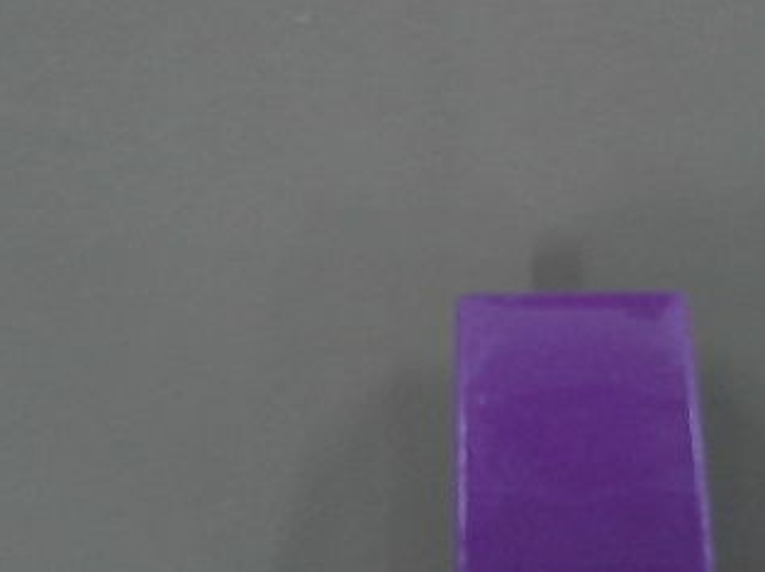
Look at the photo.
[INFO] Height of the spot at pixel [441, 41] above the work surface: 0 cm
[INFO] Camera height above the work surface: 19 cm
